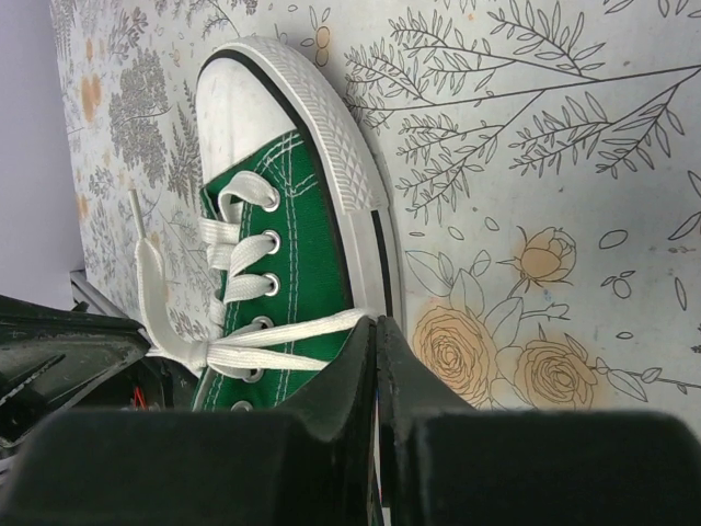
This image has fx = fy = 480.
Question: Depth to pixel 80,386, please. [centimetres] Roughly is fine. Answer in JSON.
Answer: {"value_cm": 25}

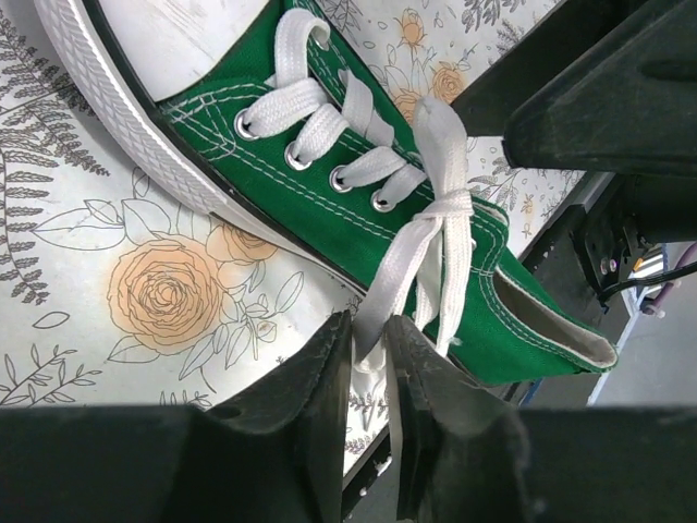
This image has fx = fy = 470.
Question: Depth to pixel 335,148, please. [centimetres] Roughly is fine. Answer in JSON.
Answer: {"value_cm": 16}

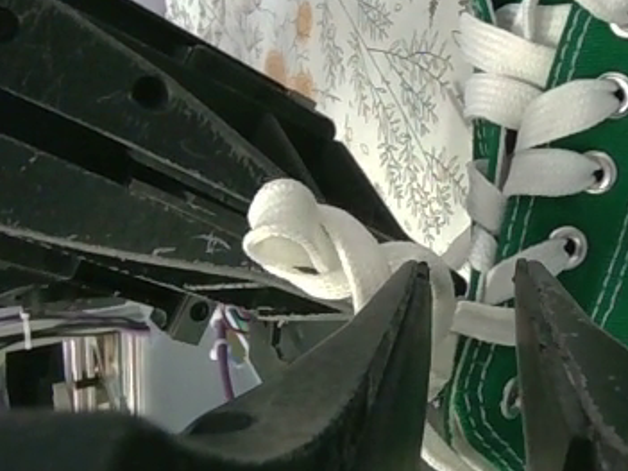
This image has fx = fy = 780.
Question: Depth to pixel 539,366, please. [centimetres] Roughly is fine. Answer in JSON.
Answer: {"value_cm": 11}

